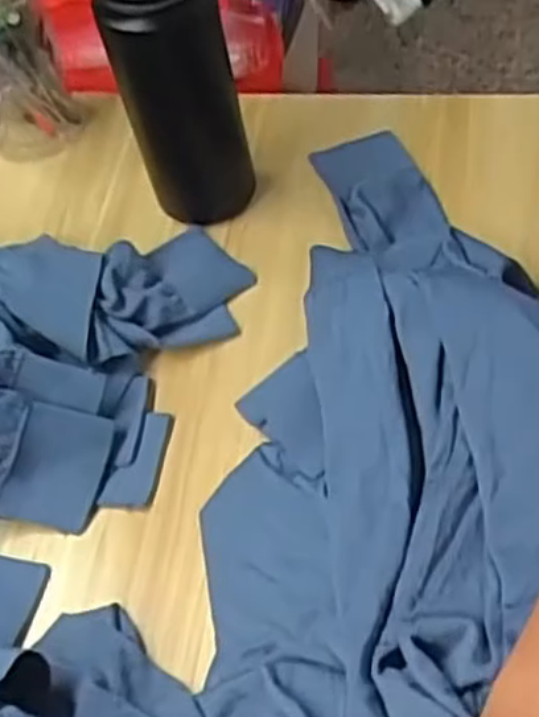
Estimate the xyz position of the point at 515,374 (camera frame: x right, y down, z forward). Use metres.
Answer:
(0.153, 0.010, 0.550)

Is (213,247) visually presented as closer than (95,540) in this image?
No

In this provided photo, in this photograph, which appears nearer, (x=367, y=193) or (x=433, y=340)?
(x=433, y=340)

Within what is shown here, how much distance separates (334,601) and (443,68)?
1596mm

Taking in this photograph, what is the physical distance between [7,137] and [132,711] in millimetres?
541

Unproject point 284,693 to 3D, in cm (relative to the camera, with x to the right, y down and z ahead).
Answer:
(1.0, 18.8, 50.8)

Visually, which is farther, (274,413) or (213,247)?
(213,247)

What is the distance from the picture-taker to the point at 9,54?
771 millimetres

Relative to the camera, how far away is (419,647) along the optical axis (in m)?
0.475

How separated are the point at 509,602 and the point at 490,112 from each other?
483 millimetres

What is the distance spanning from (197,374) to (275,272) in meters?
0.106

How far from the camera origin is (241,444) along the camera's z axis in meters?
0.628

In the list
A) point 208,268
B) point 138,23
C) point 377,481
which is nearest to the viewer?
point 377,481

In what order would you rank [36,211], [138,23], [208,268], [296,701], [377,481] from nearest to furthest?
1. [296,701]
2. [377,481]
3. [138,23]
4. [208,268]
5. [36,211]

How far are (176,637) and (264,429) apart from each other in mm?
148

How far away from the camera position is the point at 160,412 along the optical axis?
65.5 centimetres

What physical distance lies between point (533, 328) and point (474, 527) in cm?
13.5

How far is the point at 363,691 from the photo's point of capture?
0.478 m

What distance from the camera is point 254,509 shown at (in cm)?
59.3

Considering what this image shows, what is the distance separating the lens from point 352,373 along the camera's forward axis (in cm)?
60.0

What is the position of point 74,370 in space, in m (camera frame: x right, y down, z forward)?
(-0.127, 0.009, 0.630)

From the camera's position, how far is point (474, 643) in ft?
1.560

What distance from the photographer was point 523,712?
1.155 ft
